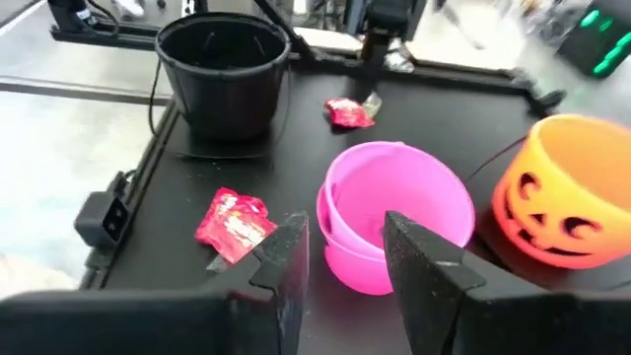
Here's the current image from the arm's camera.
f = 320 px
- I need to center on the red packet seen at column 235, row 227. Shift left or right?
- left
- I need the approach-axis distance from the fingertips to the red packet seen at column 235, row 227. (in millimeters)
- approx. 217 mm
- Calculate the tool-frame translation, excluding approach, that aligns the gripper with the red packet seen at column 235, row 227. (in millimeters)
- 100 mm left / 123 mm down
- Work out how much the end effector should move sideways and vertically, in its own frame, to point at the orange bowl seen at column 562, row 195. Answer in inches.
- 10.0 in right / 3.3 in down
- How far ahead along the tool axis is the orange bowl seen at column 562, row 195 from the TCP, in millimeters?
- approx. 215 mm
